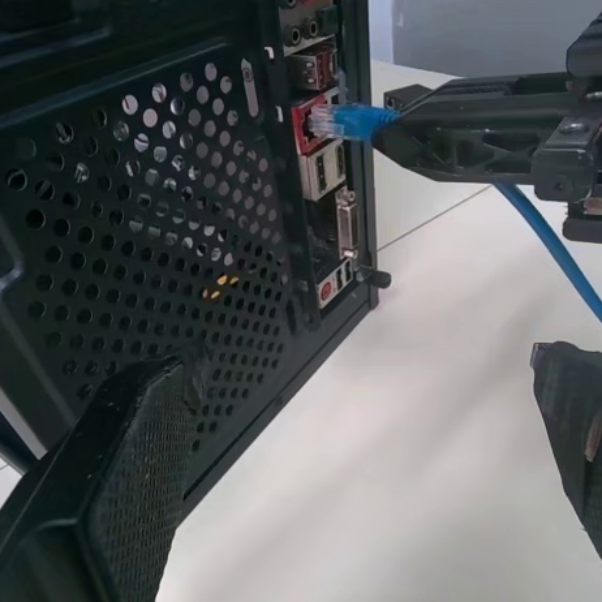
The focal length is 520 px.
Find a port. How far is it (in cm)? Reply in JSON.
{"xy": [321, 170], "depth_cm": 23.0}
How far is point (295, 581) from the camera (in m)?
0.197
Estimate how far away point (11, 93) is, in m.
0.117
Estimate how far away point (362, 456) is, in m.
0.239
